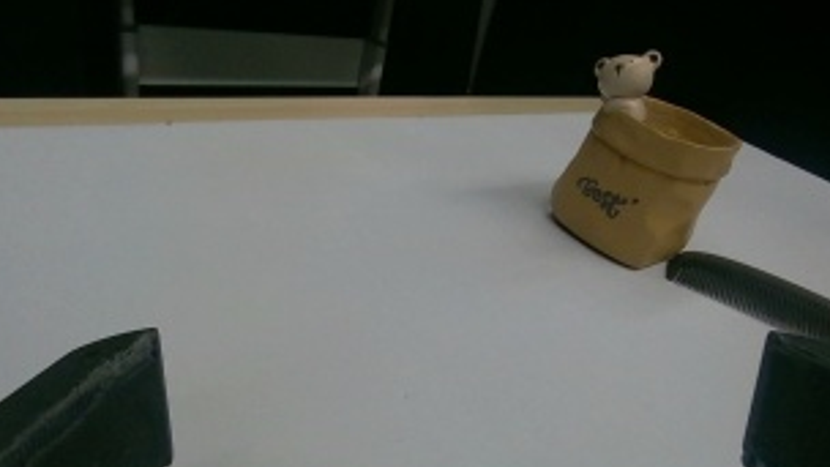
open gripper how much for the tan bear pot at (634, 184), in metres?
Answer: 0.07 metres
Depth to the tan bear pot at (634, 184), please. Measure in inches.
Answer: 13 inches
